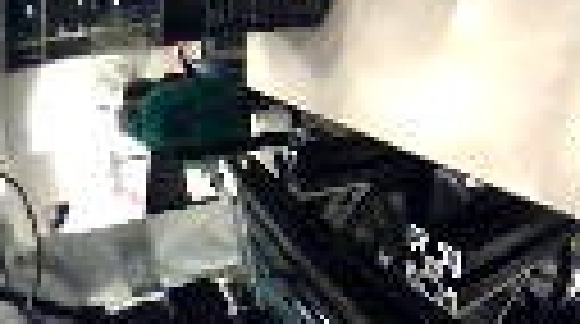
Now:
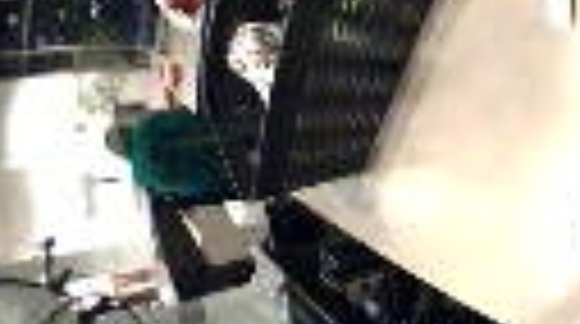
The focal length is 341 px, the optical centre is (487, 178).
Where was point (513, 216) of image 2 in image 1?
out of view
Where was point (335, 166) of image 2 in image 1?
out of view
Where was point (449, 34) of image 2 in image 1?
out of view
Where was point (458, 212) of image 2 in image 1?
[442, 7]
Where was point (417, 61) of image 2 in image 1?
out of view
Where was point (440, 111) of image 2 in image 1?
out of view
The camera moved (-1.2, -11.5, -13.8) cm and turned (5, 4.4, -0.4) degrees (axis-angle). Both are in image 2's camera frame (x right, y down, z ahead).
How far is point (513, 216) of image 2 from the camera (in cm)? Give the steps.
In image 1: out of view, so can't triangulate
Estimated depth ≈ 29.2 cm
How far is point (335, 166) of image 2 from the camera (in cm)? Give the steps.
In image 1: out of view, so can't triangulate
Estimated depth ≈ 36.7 cm
